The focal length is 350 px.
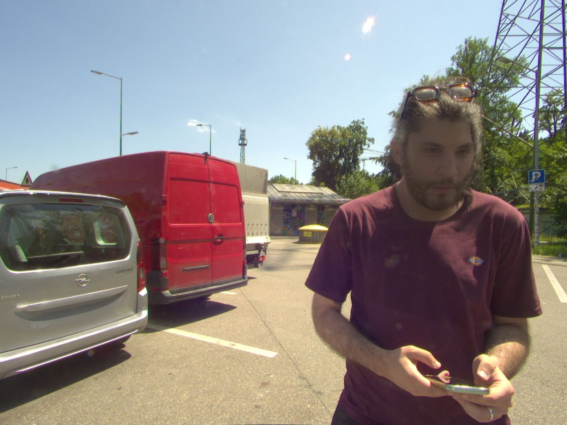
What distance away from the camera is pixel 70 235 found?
3.12 metres

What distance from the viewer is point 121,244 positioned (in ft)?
12.3

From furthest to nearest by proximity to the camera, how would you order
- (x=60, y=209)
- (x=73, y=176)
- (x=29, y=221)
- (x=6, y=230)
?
(x=73, y=176)
(x=60, y=209)
(x=29, y=221)
(x=6, y=230)

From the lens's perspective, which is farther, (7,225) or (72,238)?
(72,238)

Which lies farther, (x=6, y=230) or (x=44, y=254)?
(x=44, y=254)

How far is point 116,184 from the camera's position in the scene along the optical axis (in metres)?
5.39

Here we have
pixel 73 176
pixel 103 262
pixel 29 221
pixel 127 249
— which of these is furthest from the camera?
pixel 73 176

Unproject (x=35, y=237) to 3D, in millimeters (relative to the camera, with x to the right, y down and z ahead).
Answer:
(-2266, 211, 2897)

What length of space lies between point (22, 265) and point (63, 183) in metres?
4.34

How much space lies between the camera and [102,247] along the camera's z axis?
350cm

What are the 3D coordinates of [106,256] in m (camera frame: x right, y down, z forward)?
(-1.93, 0.44, 3.46)

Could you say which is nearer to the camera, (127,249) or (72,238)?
(72,238)

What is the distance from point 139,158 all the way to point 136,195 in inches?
21.4

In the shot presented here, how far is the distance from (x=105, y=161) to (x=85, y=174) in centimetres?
64

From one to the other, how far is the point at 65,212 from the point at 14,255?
54 cm

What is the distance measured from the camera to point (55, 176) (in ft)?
21.9

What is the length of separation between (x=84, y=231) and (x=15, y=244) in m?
1.17

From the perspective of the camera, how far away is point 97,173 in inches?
226

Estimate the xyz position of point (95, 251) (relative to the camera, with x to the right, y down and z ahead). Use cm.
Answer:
(-196, 38, 329)

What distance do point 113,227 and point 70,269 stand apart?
0.74m

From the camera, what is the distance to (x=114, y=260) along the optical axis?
11.6 feet

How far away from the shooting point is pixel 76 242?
318 centimetres

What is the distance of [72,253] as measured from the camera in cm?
308
